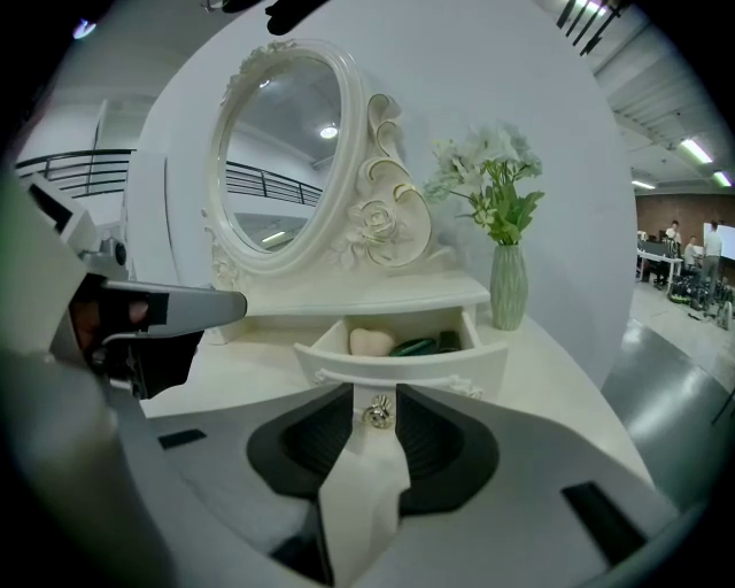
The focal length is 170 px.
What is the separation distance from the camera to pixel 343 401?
91 millimetres

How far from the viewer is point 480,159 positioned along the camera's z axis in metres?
0.120

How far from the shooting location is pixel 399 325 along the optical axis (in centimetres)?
19.9

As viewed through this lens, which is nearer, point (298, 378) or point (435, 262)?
point (298, 378)

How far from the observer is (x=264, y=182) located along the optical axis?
357.0 cm

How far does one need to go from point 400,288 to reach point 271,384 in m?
0.232

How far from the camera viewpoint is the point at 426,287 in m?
0.202

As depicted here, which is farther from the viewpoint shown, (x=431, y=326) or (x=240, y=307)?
(x=431, y=326)

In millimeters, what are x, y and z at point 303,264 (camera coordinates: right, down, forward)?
(-141, -64, 346)

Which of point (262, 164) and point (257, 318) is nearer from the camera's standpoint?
point (257, 318)

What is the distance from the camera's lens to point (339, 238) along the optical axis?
1.027 feet

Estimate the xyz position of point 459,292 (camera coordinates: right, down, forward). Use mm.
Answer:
(88, -3, 160)

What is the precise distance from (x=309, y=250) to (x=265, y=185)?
16.615 feet

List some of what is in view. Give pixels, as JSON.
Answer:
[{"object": "oval mirror", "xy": [280, 161]}]

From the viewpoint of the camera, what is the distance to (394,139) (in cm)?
22.9

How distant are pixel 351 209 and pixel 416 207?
11.1cm

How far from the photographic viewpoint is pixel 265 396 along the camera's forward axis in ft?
0.636

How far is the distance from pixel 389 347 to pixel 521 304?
0.644ft
